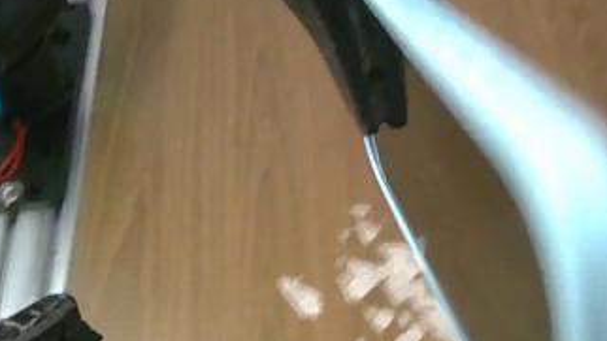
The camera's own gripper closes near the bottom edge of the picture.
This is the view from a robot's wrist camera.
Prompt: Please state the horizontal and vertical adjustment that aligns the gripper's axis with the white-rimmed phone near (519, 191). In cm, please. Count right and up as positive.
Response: [1.1, 2.4]

